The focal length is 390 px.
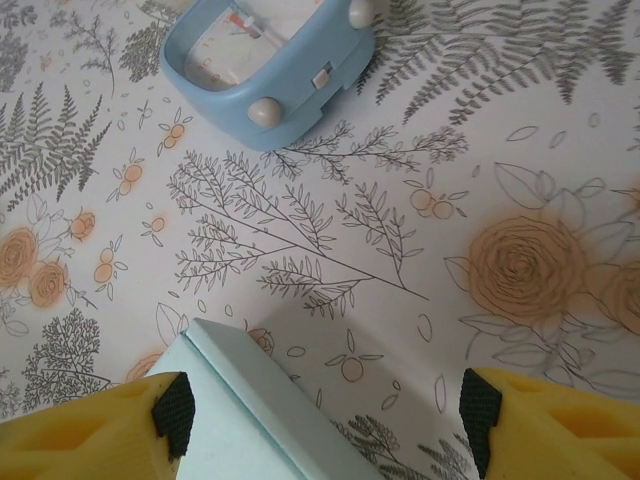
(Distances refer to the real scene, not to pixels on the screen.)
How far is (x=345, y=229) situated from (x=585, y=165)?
3.93 inches

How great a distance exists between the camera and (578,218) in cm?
14.8

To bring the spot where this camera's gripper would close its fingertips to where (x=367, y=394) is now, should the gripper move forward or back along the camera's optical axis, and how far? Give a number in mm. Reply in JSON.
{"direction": "forward", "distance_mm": 61}

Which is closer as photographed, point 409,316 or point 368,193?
point 409,316

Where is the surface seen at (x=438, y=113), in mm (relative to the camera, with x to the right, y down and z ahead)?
(53, -58, 180)

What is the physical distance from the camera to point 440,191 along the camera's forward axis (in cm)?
16.9

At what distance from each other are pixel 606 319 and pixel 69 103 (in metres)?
0.34

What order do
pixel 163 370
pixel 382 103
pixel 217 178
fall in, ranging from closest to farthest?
pixel 163 370
pixel 382 103
pixel 217 178

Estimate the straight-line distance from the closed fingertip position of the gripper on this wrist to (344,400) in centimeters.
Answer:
7.0

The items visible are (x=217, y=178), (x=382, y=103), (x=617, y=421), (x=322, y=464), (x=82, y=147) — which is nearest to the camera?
(x=617, y=421)

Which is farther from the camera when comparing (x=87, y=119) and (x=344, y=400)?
(x=87, y=119)

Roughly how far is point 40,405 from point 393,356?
0.625ft

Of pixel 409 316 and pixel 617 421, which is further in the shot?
pixel 409 316

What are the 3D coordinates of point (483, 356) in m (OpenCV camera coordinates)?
(0.060, 0.043, 0.145)

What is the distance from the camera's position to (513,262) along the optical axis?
15.1cm

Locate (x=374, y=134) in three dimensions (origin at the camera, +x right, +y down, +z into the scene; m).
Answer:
(0.025, -0.050, 0.187)

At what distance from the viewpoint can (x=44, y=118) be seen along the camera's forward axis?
0.28 metres

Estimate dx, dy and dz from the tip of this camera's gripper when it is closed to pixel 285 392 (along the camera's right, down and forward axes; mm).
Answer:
(-15, 22, 54)

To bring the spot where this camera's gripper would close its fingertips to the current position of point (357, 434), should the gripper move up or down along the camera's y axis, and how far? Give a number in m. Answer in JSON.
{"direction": "down", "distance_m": 0.040}

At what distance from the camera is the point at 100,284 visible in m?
0.22

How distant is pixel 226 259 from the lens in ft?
0.64

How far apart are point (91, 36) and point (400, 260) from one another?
0.29m

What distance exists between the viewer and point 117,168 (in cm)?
24.0

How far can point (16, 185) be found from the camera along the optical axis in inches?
10.58

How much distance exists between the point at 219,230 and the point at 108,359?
0.289ft

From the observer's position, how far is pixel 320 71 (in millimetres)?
165
